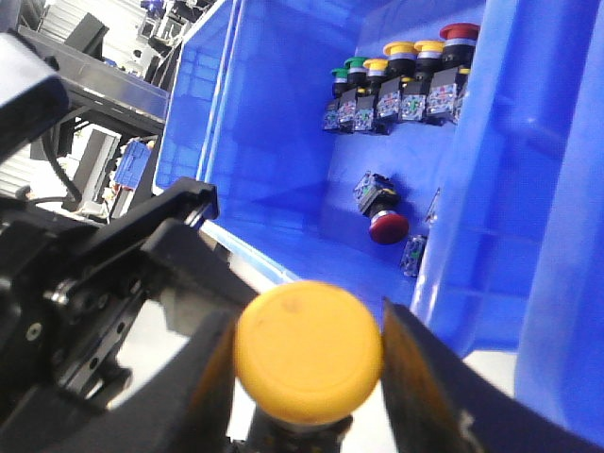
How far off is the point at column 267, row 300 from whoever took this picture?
About 108 mm

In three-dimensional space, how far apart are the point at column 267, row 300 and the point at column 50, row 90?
About 107 mm

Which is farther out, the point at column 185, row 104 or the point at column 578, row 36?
The point at column 185, row 104

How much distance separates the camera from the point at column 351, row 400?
About 97 mm

